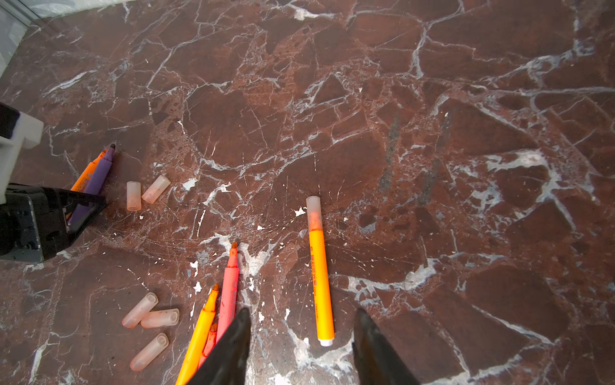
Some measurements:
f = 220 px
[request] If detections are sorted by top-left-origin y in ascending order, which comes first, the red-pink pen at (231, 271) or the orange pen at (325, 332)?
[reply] the red-pink pen
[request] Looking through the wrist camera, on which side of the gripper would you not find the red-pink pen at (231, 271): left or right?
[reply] right
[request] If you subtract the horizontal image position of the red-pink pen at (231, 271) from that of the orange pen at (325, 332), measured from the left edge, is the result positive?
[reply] yes
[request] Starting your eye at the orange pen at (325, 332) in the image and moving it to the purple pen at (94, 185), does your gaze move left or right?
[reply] left
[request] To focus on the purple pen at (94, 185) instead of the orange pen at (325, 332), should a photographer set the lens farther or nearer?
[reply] farther
